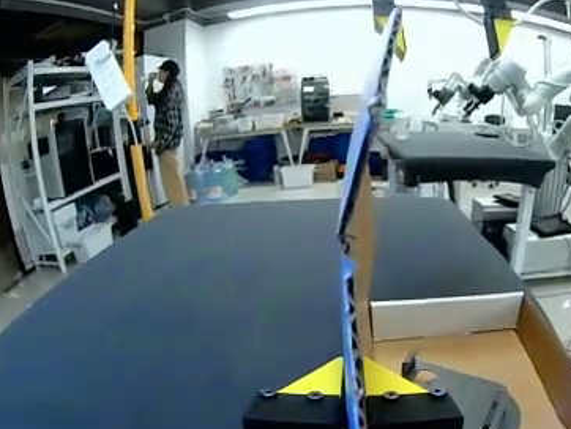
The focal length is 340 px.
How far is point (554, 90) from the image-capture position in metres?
0.981

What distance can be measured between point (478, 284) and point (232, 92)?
5.149 meters

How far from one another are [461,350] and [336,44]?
16.185ft

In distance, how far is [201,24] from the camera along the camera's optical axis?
462.4cm

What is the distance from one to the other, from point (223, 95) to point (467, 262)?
5.164 meters

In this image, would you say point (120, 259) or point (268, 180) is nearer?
point (120, 259)

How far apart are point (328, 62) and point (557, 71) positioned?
3.927 metres

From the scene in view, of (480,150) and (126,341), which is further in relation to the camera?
(480,150)

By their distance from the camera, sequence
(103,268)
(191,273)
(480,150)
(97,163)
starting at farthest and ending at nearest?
(97,163) → (480,150) → (103,268) → (191,273)

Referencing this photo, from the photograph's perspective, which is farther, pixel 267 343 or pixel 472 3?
pixel 472 3

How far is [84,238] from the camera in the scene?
2602 millimetres

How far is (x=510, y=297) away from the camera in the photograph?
22.3 centimetres

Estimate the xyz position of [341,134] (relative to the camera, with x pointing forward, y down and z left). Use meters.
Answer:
(4.383, -1.086, -0.729)

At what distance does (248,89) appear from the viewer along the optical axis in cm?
488.2

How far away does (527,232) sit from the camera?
4.081 feet

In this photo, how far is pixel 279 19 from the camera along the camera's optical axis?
14.638 ft

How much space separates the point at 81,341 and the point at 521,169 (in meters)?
1.480

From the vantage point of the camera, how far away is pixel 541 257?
1.359 metres

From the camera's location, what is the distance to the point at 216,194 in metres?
3.888

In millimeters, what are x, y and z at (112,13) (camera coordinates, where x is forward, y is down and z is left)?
(3448, -2677, 2470)

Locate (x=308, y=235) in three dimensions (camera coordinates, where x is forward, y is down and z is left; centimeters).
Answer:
(52.1, 3.3, -3.6)

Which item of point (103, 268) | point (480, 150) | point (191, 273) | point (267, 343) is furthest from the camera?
point (480, 150)

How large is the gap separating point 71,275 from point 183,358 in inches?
14.11
